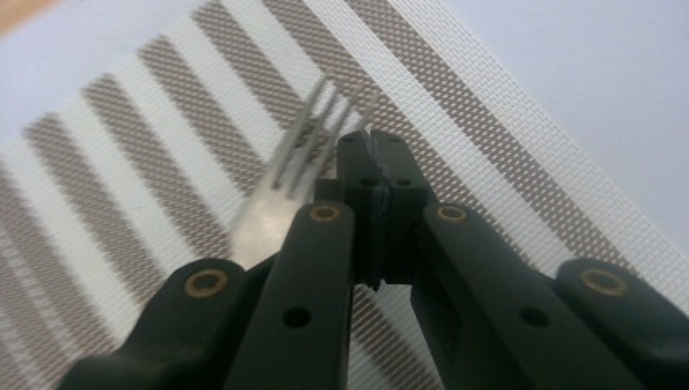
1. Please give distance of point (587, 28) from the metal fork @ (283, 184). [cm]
approx. 12 cm
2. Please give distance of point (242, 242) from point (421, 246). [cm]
approx. 6 cm
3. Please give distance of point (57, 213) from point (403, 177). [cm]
approx. 11 cm
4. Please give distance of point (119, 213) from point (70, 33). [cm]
approx. 7 cm
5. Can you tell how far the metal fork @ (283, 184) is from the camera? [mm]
approx. 116 mm
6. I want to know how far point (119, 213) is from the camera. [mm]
approx. 116 mm
